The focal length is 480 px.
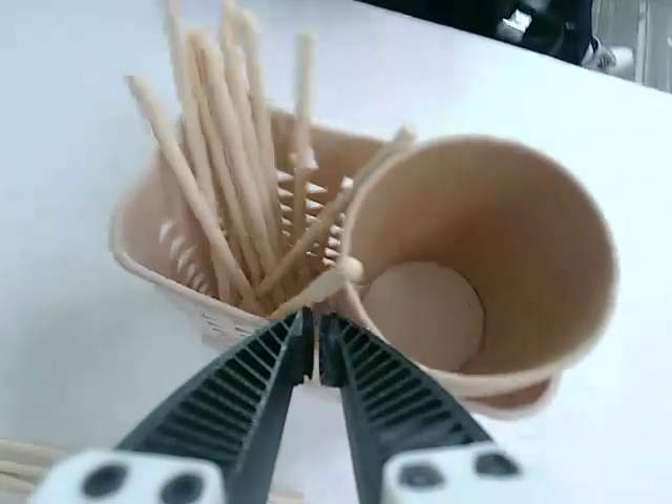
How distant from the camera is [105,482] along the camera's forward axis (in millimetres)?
72

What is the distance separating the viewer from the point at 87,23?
1.254ft

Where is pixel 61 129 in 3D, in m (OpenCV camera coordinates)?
(-0.195, -0.083, 0.347)

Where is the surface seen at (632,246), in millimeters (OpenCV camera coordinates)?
(216, 2, 341)

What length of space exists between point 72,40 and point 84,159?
0.110m

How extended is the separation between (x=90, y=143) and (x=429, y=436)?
33.9 cm

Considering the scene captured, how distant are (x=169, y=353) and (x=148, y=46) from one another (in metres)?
0.242

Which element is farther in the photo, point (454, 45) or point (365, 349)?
point (454, 45)

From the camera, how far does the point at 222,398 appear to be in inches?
3.71

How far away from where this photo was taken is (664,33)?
1391mm

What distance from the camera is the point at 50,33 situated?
0.377 meters

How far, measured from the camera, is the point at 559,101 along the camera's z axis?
15.04 inches

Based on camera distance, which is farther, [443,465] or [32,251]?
[32,251]

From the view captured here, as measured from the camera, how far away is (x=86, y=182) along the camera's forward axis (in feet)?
1.094

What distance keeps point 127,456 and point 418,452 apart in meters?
0.047

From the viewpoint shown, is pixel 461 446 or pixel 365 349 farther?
pixel 365 349

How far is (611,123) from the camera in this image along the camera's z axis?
378mm

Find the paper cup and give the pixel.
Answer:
(494, 264)
